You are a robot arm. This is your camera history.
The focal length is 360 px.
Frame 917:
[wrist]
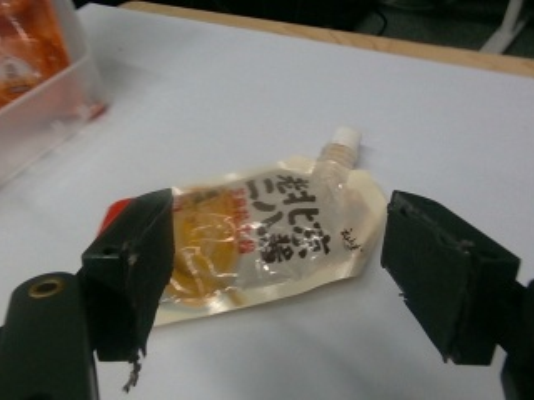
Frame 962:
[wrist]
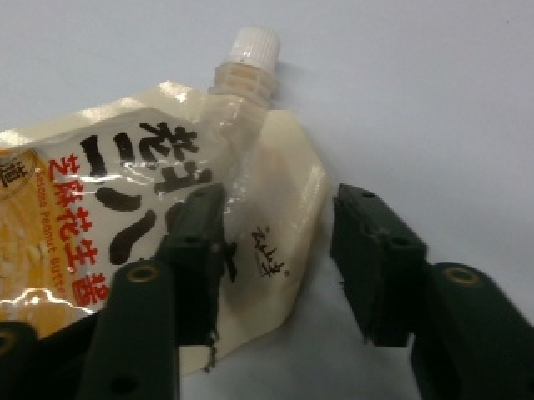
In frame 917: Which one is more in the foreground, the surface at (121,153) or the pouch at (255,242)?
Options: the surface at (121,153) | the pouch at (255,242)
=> the pouch at (255,242)
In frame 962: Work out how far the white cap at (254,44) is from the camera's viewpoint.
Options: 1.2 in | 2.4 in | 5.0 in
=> 5.0 in
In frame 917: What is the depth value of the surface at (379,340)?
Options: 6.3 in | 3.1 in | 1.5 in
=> 6.3 in
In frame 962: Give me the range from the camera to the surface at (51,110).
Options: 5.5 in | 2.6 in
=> 5.5 in
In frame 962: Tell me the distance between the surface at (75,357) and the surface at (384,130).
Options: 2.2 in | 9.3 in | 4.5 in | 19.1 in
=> 4.5 in
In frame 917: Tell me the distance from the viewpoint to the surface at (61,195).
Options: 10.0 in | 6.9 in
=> 10.0 in
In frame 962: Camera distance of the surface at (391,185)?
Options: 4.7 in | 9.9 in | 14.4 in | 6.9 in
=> 4.7 in
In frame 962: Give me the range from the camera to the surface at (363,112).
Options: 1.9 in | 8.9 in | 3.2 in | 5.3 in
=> 5.3 in
